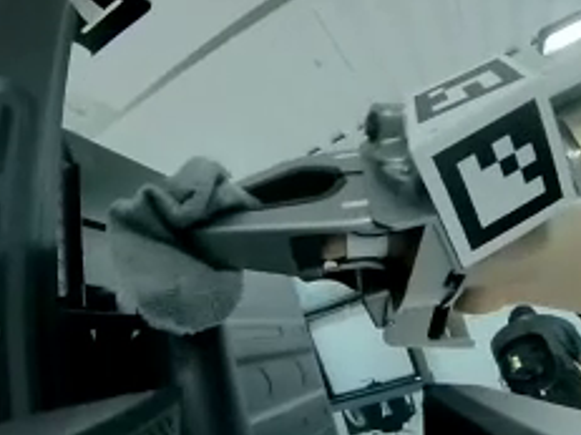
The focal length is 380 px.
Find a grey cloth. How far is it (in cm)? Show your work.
Location: (182, 295)
Edge pixels: (161, 328), (192, 159)
Size in pixels = sqrt((192 - 161)**2 + (328 - 159)**2) = 172 px
True size ~ 8.7 cm
Depth = focal length * true size / size in pixels = 380 * 8.7 / 172 = 19.2 cm
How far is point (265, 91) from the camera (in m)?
2.288
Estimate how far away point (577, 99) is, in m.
2.688
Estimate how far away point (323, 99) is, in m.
2.526
